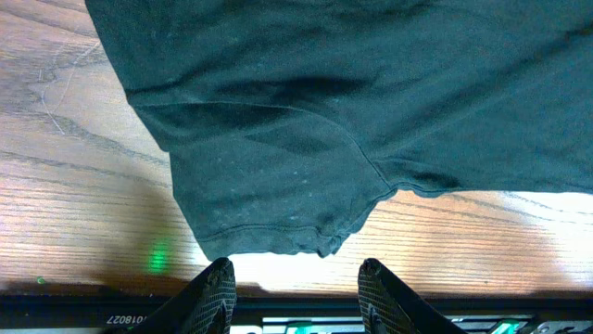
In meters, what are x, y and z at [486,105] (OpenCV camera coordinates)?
(0.124, -0.041, 0.196)

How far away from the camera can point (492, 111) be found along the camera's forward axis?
0.200 m

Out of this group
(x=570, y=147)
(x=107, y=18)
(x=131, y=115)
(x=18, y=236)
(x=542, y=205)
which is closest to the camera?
(x=107, y=18)

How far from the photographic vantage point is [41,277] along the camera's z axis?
226 millimetres

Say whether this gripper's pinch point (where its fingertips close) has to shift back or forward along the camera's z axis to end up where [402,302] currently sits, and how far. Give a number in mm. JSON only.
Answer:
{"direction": "back", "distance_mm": 31}

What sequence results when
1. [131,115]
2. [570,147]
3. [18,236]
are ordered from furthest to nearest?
[570,147]
[18,236]
[131,115]

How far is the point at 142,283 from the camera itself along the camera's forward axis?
9.66 inches

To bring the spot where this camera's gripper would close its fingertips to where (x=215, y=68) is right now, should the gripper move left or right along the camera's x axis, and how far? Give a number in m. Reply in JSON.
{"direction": "left", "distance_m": 0.043}

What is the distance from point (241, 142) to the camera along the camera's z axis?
186 mm

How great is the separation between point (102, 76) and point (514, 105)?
25.0 centimetres

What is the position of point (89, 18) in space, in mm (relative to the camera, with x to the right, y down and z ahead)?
(-98, -70, 140)

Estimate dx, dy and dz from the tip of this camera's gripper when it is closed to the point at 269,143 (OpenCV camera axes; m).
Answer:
(-0.018, -0.049, 0.094)

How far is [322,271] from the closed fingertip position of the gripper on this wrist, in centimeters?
18.4

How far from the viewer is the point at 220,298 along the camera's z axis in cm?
7.8

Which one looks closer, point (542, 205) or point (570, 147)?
point (570, 147)

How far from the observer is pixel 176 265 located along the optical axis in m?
0.240

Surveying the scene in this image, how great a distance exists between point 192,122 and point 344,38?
0.097m

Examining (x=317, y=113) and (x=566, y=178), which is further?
(x=566, y=178)

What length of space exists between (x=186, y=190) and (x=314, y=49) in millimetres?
121

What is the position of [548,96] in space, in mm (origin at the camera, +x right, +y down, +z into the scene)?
(167, -48, 199)

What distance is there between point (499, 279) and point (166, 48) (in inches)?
14.74

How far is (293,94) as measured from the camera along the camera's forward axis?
0.567ft

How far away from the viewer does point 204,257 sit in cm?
23.9

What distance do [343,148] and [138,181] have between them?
13.4 centimetres

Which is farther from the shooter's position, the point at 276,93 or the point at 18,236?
the point at 18,236

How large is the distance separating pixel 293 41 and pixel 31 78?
13.4cm

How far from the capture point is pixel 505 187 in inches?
9.55
